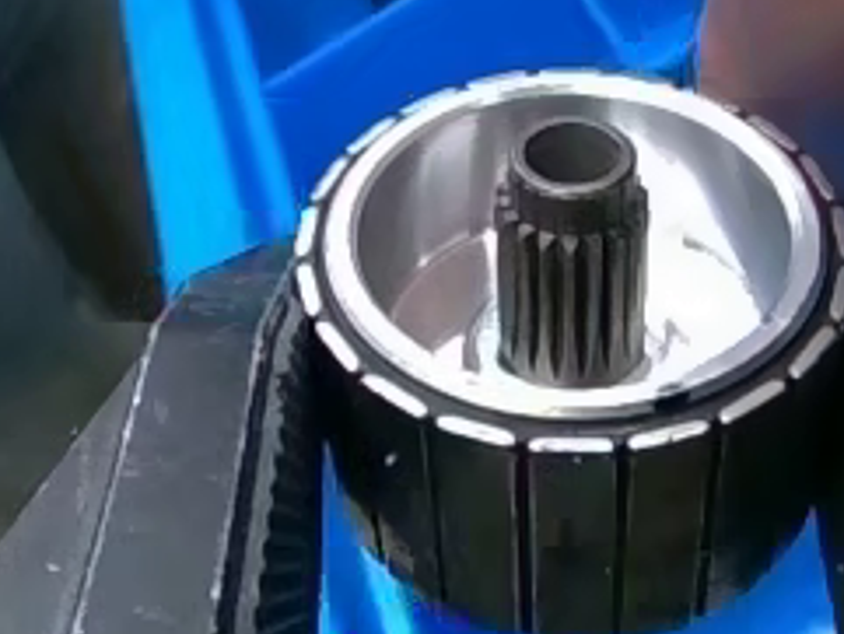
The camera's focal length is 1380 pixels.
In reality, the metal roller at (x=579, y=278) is 0.032 meters wide.
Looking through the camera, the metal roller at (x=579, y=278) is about 0.081 meters away.
